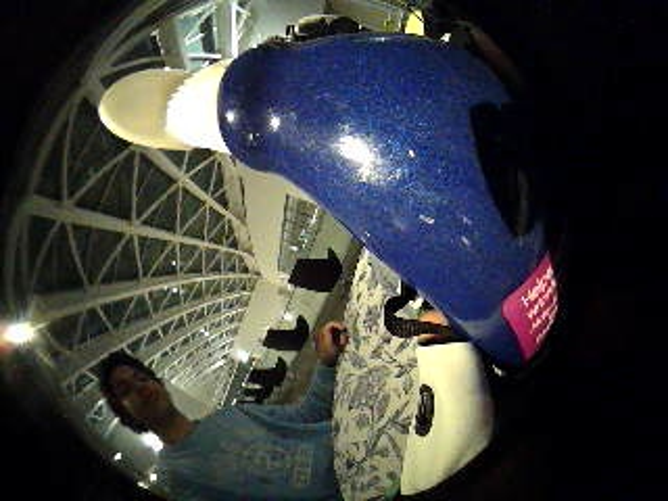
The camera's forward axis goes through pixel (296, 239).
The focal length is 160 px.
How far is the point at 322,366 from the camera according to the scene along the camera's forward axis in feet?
1.29

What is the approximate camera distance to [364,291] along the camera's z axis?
44.4cm

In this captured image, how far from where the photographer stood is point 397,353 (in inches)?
7.51

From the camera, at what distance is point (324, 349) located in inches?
14.78

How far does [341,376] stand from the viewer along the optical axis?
308 millimetres

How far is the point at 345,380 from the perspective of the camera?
28.0 cm

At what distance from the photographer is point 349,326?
16.80 inches

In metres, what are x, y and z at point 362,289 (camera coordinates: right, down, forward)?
(0.204, 0.154, 0.468)

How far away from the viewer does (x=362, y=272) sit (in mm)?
532

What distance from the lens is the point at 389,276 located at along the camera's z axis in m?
0.28
